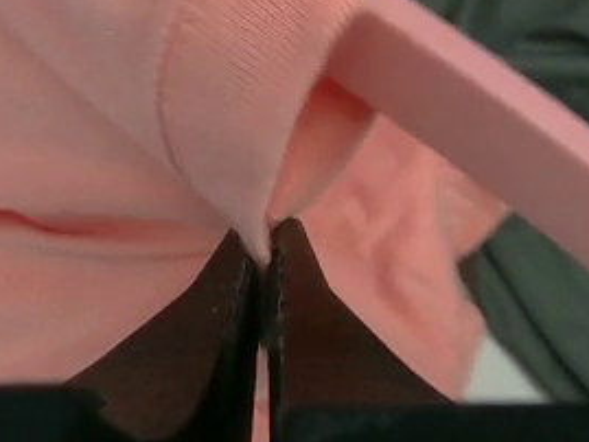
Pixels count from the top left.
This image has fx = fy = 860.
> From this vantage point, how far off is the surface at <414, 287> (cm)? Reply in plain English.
Seen from the camera, the surface at <414, 287> lies at a depth of 34.7 centimeters.
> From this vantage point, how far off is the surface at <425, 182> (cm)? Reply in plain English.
Seen from the camera, the surface at <425, 182> lies at a depth of 35.7 centimeters.
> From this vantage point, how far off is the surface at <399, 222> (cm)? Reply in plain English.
Seen from the camera, the surface at <399, 222> lies at a depth of 35.1 centimeters.
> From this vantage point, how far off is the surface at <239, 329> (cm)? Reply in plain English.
Seen from the camera, the surface at <239, 329> lies at a depth of 10.0 centimeters.
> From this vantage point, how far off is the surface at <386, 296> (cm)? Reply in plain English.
Seen from the camera, the surface at <386, 296> lies at a depth of 34.5 centimeters.
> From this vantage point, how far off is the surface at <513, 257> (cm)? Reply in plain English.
Seen from the camera, the surface at <513, 257> lies at a depth of 42.0 centimeters.
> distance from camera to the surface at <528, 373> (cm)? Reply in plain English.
The surface at <528, 373> sits 42.0 centimeters from the camera.
